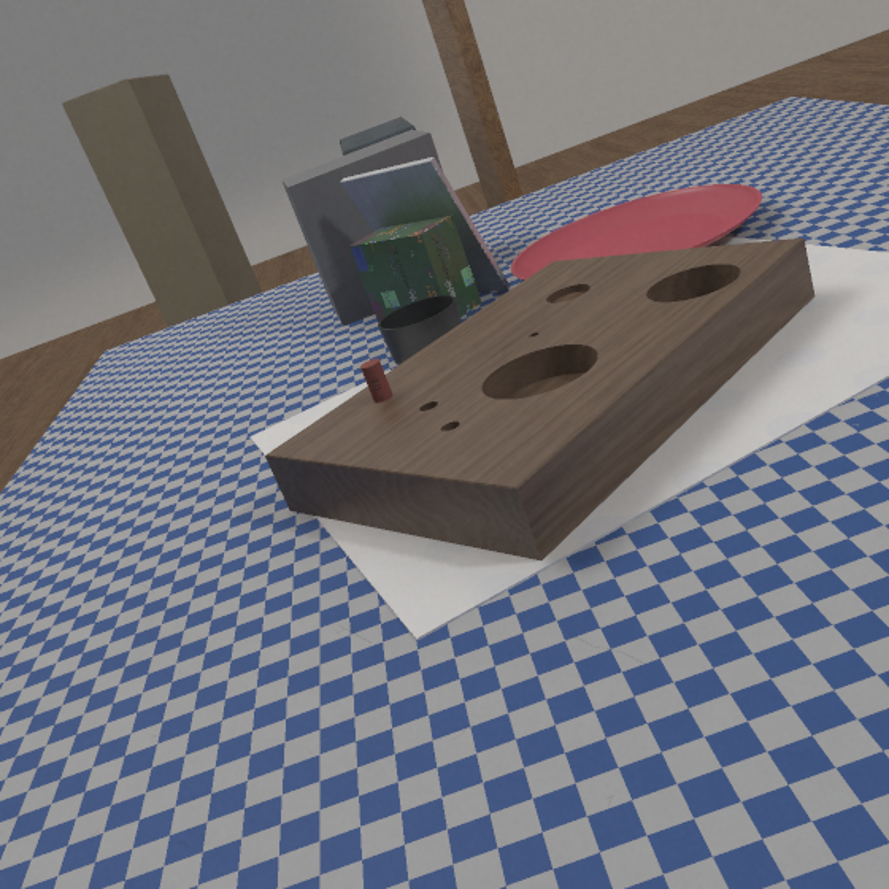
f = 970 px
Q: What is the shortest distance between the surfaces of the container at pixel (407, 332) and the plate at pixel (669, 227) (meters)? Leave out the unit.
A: 0.047
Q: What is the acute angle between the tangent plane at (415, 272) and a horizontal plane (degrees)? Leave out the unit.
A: 90
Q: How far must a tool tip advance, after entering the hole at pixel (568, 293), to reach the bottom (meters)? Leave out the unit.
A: 0.004
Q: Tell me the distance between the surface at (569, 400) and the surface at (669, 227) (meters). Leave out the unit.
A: 0.297
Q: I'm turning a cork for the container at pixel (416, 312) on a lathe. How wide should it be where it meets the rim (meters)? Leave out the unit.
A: 0.044
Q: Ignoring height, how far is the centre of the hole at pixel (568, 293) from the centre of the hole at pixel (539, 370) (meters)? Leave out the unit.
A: 0.093
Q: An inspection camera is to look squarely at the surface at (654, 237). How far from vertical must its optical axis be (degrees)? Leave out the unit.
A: 0
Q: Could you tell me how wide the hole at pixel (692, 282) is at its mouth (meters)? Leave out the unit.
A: 0.041
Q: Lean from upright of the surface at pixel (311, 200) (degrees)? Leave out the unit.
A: 0
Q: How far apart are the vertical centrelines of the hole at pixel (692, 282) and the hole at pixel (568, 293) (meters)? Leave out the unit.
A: 0.067
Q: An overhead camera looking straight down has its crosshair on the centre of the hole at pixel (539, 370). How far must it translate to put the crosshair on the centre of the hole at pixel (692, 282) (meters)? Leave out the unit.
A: 0.088
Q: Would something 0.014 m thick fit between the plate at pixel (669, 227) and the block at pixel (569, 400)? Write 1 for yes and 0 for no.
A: 0
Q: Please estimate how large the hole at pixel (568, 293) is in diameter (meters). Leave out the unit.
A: 0.022
